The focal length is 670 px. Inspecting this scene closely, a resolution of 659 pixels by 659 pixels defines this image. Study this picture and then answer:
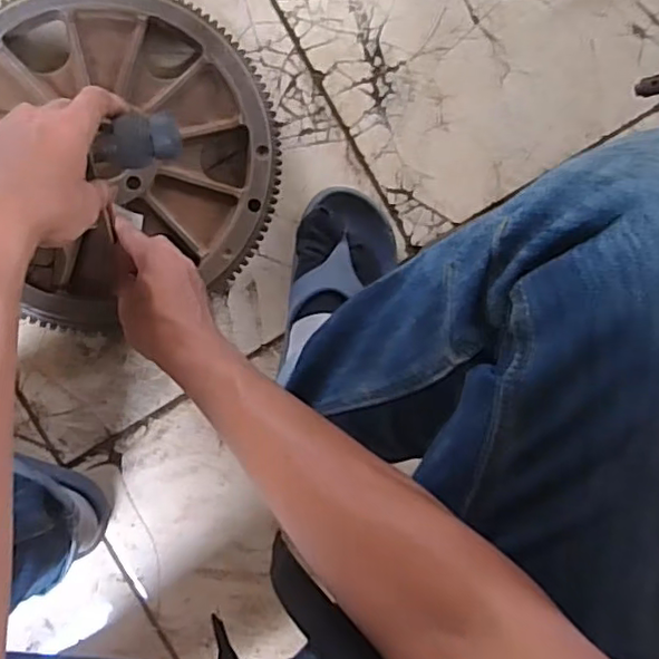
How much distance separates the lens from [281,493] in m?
0.38

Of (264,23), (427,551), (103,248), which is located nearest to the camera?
(427,551)

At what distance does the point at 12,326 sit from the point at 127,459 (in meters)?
0.38

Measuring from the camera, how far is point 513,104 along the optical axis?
71.8cm

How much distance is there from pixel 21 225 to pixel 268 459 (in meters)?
0.19

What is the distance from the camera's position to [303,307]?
0.61m

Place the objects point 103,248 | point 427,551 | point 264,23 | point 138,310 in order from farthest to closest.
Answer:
point 264,23 → point 103,248 → point 138,310 → point 427,551

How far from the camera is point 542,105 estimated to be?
28.66 inches

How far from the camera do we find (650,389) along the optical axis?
0.28m

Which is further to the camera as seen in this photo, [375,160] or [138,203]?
[375,160]

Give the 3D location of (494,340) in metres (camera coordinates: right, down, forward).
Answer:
(0.076, 0.004, 0.335)

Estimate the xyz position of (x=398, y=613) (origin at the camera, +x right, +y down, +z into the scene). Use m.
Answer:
(0.029, 0.128, 0.329)

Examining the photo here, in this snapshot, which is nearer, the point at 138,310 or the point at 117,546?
the point at 138,310

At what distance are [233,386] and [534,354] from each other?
182mm

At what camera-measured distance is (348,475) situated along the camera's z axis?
0.36 meters

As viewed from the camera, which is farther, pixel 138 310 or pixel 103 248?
pixel 103 248

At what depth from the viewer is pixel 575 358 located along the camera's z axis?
287mm

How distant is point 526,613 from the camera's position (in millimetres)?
294

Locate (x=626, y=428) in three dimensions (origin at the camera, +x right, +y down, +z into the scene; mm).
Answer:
(114, 37, 286)

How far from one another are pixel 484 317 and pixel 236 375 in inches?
6.10

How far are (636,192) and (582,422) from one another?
94 mm

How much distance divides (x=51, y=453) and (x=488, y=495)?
0.43m

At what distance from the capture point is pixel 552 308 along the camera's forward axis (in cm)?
29.3
